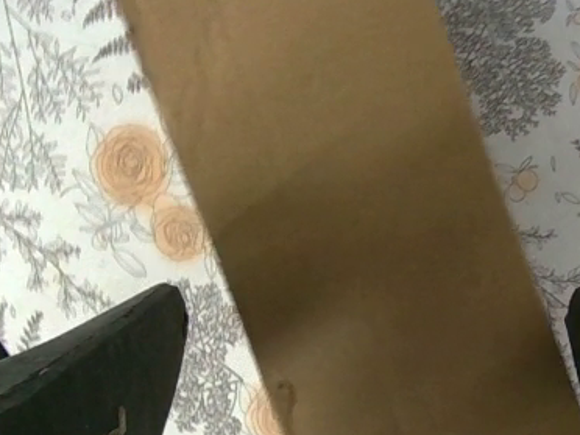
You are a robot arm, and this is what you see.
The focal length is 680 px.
Which is further off, the surface at (147, 106) or the surface at (418, 251)? Answer in JSON.
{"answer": "surface at (147, 106)"}

Compared with the surface at (206, 84), is the surface at (538, 237) closer to the camera? Answer in JSON.
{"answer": false}

What's the spatial distance between the surface at (147, 106) and the surface at (538, 237)? Measure in centimeters. Answer in JSON.
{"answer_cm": 20.0}

